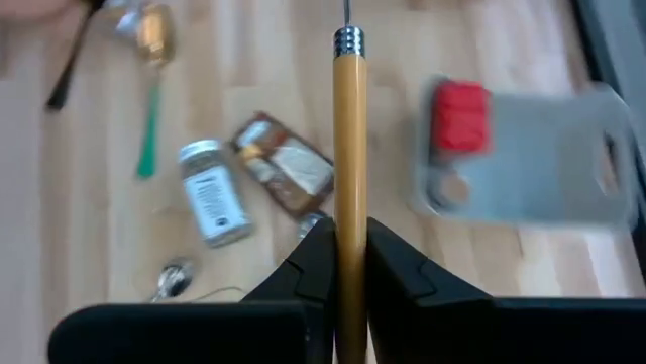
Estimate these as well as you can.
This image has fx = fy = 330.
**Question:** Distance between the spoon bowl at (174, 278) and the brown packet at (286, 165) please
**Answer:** Going straight from the spoon bowl to the brown packet covers 0.165 m.

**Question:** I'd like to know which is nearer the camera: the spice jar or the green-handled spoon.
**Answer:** Looking at the spice jar and the green-handled spoon, the camera sits closer to the spice jar.

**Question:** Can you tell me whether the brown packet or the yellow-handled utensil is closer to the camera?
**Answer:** Of the yellow-handled utensil and the brown packet, the one nearer the lens is the yellow-handled utensil.

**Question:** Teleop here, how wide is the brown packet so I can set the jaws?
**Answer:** Width-wise, the brown packet comes in at 0.071 m.

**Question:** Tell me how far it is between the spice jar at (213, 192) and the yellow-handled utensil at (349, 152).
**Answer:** Straight-line distance, the spice jar to the yellow-handled utensil: 0.266 m.

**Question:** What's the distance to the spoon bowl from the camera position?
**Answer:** From where the picture was taken, the spoon bowl is about 0.336 m away.

